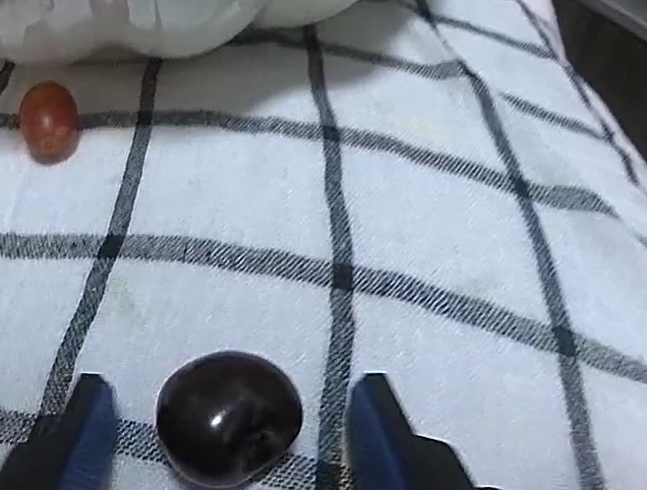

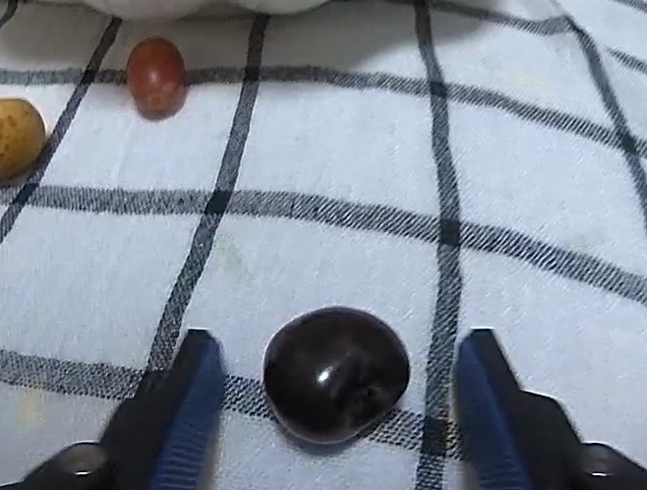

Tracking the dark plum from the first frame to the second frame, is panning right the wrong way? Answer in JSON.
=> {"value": "no"}
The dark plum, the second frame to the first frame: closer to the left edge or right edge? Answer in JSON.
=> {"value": "left edge"}
